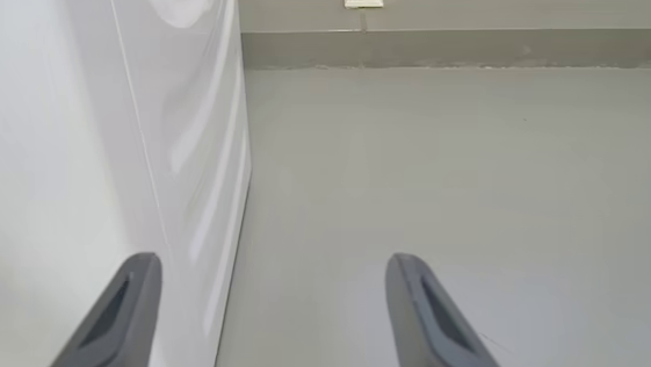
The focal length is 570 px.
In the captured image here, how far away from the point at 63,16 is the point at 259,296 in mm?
445

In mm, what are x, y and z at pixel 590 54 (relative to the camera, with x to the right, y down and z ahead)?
(441, -218, 1009)

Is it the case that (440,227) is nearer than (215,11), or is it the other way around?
(215,11)

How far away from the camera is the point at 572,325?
593mm

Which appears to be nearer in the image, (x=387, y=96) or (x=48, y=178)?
(x=48, y=178)

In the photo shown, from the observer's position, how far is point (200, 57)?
1.480ft

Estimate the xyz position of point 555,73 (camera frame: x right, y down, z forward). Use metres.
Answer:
(0.378, -0.182, 0.993)

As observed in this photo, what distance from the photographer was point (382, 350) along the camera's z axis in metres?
0.57

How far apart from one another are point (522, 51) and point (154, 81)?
32.02 inches

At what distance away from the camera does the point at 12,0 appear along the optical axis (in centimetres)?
21.4

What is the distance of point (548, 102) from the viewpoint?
0.92 m

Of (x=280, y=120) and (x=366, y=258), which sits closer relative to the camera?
(x=366, y=258)

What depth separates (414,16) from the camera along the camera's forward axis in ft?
3.38

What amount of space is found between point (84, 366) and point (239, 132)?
61.5 centimetres

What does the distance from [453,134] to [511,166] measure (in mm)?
102

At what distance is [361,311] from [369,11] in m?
0.64

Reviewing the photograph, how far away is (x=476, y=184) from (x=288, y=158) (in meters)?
0.26

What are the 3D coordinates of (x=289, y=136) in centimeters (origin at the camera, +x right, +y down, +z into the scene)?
(-5.5, -7.1, 86.3)

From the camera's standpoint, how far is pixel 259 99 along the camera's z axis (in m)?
0.95

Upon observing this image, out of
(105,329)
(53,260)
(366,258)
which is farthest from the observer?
(366,258)

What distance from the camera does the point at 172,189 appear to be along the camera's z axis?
0.38 metres

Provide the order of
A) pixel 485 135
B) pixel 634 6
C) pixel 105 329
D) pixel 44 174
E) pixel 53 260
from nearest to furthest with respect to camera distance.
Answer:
pixel 105 329 < pixel 44 174 < pixel 53 260 < pixel 485 135 < pixel 634 6

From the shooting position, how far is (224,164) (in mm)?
569
